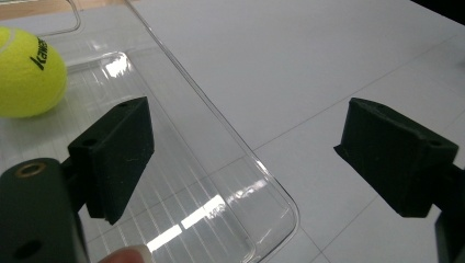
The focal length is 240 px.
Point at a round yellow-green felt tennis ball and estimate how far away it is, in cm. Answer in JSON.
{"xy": [24, 75], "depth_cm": 17.0}
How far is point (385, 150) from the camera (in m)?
0.08
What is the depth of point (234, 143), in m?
0.21
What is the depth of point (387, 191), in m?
0.08
